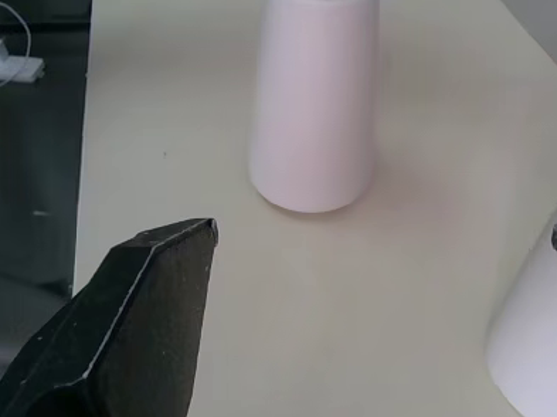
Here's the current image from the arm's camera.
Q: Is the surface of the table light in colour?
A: Yes, the surface of the table is light in colour.
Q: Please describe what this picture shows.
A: The picture shows a pale tabletop with a smooth, light pinkish tapered object near the top, part of a white object at the right edge, and a dark gripper finger at the lower left.
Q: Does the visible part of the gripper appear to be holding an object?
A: No, apparently not
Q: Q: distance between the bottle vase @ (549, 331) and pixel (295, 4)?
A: 18.4 centimeters
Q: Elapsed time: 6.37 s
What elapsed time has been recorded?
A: The recorded elapsed time is 6.37 s.
